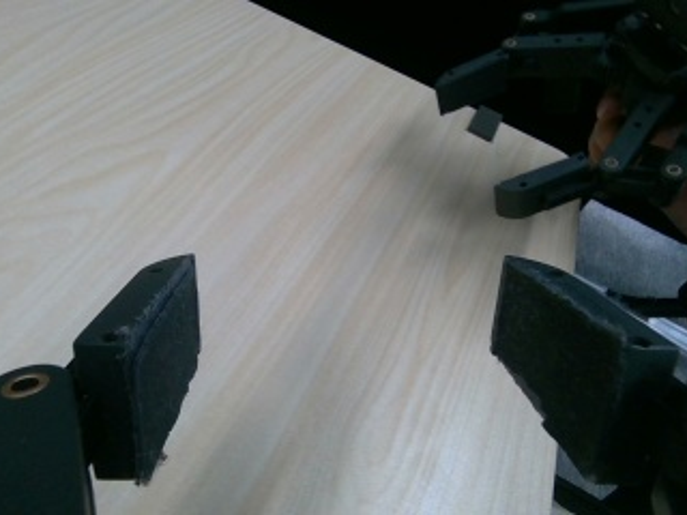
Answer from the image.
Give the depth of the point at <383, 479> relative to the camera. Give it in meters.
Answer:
It's roughly 0.174 meters from the lens.
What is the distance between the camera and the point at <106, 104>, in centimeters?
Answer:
Somewhere near 26.5 centimeters.
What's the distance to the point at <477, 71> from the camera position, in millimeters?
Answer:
Roughly 260 millimeters.
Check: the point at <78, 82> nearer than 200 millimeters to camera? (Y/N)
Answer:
N.
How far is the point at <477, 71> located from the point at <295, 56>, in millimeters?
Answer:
It's about 163 millimeters.
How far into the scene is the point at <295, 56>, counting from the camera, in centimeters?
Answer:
Somewhere near 36.5 centimeters.
